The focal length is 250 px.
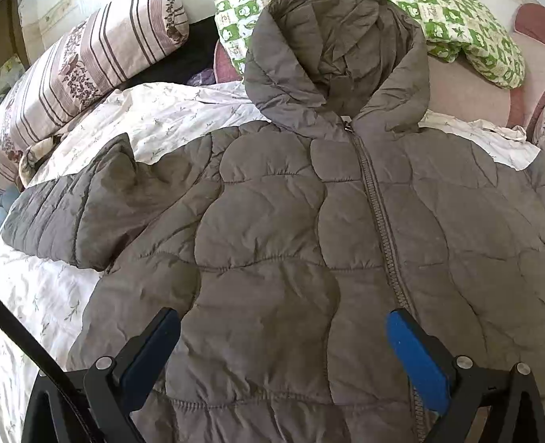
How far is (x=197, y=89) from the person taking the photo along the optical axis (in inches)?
16.82

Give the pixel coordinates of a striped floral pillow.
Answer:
[86, 64]

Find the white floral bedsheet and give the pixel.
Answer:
(27, 311)

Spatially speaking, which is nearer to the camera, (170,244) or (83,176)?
(170,244)

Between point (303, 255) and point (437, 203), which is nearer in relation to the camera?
point (303, 255)

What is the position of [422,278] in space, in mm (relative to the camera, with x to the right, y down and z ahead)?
(113, 41, 156)

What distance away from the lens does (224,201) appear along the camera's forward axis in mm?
218

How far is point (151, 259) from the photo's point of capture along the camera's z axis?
175mm

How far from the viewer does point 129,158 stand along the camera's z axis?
9.85 inches

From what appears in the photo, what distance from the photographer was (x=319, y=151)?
0.869 feet

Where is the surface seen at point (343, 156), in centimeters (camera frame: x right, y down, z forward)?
(7.9, -7.4, 26.0)

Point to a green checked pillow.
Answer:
(465, 24)

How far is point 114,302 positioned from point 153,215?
0.288 feet

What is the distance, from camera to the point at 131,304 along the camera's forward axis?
0.146m

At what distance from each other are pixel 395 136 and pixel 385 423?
31.1cm

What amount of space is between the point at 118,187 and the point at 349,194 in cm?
22.4

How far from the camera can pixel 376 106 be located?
300 mm

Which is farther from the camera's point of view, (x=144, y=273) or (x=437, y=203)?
(x=437, y=203)

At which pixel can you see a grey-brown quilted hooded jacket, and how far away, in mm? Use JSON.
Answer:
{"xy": [297, 227], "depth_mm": 195}

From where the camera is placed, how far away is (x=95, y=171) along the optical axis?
21.1 cm

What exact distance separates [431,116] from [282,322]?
1.686 feet
